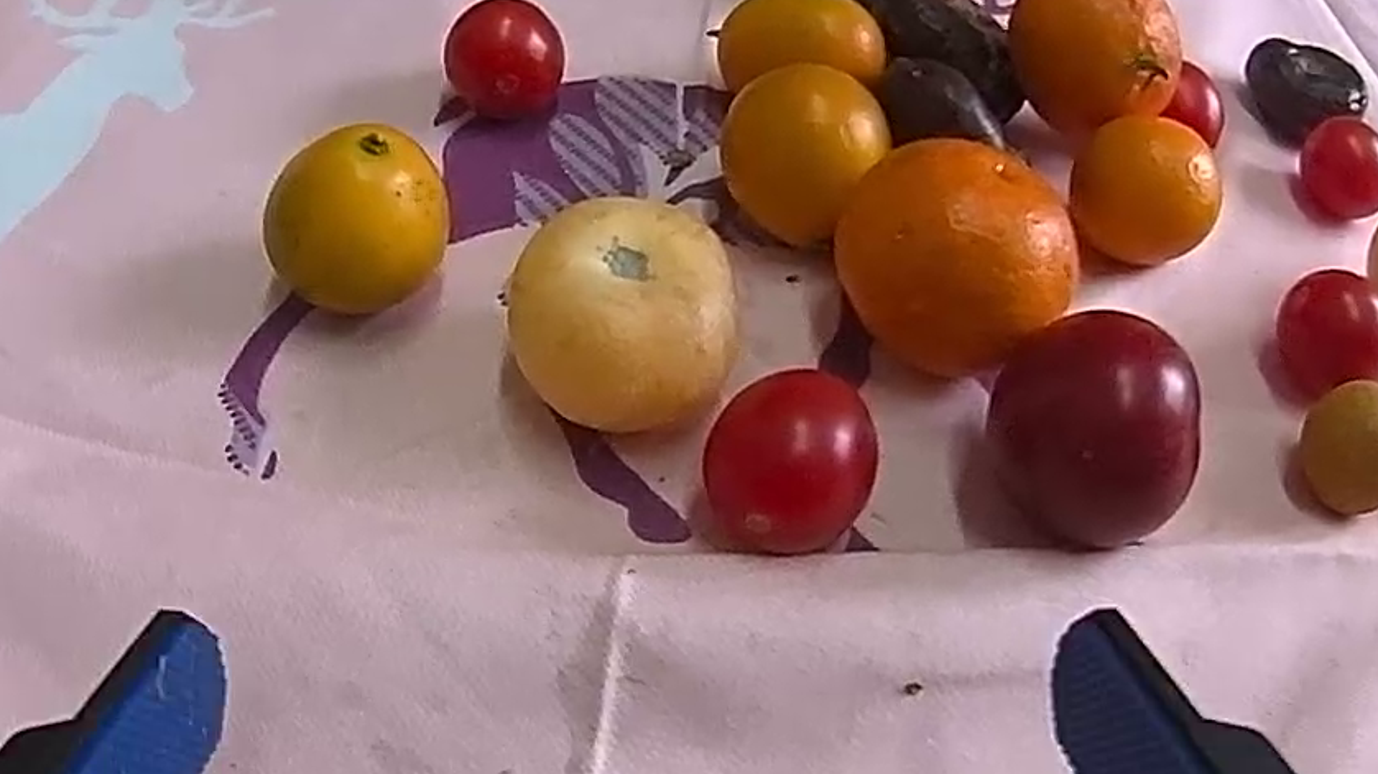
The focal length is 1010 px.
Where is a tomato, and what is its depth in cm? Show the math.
Position in the image: (791, 460)
Opposite edges: (789, 368), (789, 556)
Span in the image = 556 − 368 = 188 px
Real span ≈ 3.0 cm
Distance from the camera = focal length × real span / span in the image = 1010 × 3.0 / 188 = 16.1 cm
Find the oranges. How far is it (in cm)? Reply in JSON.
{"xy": [956, 255], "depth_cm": 16.9}
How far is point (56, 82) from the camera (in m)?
0.249
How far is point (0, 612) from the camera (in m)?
0.148
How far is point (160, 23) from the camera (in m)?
0.271
